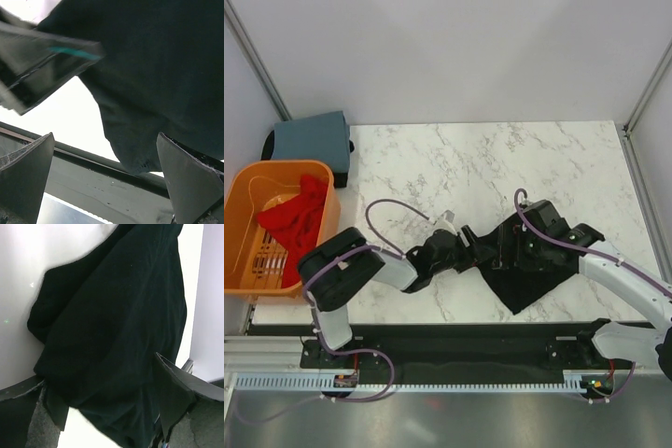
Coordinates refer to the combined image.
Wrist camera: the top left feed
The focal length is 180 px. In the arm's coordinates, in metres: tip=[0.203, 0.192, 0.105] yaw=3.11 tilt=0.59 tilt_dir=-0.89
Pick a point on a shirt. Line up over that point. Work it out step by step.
Shirt: pixel (169, 84)
Going straight down, the gripper lands at: (132, 104)
Offset right in the image ≈ 0.038 m
Offset up in the image ≈ 0.028 m
Image right, in the arm's axes = (cos(yaw), sin(yaw)) = (cos(3.11), sin(3.11)) = (-1.000, 0.032)
Image up, in the arm's axes = (-sin(yaw), cos(yaw)) = (-0.032, -1.000)
Move = offset right × image right + offset up × image up = 0.038 × (-1.000, 0.032) + 0.028 × (-0.032, -1.000) = (-0.039, -0.027) m
New position = tip + move = (0.203, 0.192) + (-0.039, -0.027) = (0.164, 0.165) m
Distance to move = √((-0.039)² + (-0.027)²) = 0.047 m
Lined up to begin with (within 0.02 m)? 0.047 ≥ 0.02, so no
